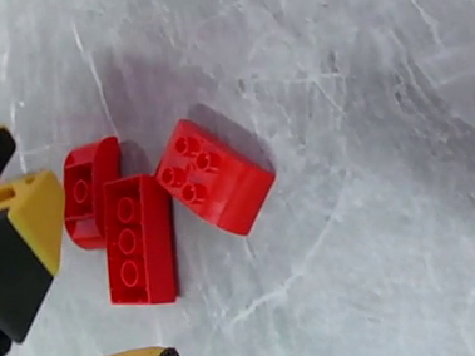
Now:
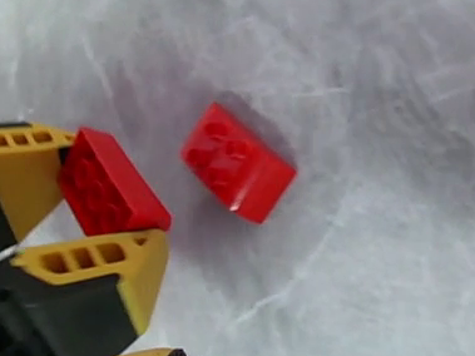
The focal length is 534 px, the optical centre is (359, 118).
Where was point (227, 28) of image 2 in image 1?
[217, 12]
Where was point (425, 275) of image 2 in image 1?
[429, 272]
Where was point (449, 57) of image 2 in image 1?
[451, 38]
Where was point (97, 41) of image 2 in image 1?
[86, 30]
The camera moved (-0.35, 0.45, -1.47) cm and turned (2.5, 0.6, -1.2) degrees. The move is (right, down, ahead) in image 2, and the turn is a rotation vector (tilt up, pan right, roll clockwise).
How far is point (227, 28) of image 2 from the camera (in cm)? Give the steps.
Same point in image 1: (217, 12)
Lens distortion: too large to triangulate
Depth ~ 29.2 cm
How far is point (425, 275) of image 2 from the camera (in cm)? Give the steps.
Same point in image 1: (429, 272)
Lens distortion: too large to triangulate
Depth ~ 21.4 cm
